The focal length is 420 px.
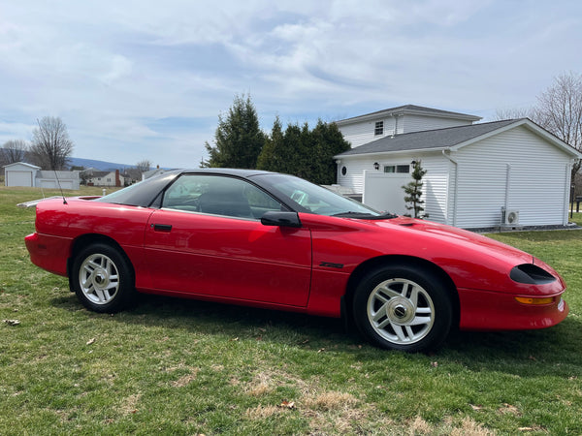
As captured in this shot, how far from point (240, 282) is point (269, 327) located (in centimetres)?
54

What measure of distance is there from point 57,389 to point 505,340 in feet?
11.1

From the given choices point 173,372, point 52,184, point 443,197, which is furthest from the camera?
point 52,184

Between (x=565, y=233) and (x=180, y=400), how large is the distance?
15.4m

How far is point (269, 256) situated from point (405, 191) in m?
12.2

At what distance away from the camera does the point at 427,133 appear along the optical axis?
1900 centimetres

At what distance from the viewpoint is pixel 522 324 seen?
3029 mm

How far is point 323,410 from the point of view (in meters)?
2.45

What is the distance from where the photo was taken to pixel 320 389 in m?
2.68

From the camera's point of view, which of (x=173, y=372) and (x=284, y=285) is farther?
(x=284, y=285)

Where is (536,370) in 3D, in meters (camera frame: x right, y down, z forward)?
(1.73, 1.07, 2.98)

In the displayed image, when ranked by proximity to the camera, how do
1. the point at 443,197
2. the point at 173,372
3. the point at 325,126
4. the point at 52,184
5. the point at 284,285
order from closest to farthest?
the point at 173,372
the point at 284,285
the point at 443,197
the point at 325,126
the point at 52,184

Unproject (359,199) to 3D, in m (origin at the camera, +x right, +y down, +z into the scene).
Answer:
(2.96, -0.82, 18.39)

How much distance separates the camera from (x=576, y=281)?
6.03 m

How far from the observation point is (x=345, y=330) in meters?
3.57

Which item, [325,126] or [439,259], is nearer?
[439,259]

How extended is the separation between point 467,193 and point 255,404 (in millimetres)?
14129

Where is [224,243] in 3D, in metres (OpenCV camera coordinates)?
(-0.56, 0.22, 3.56)

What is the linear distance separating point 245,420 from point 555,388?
1.96 meters

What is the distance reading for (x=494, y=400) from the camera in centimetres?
254

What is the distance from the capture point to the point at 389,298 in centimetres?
323

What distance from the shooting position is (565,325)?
4.02m
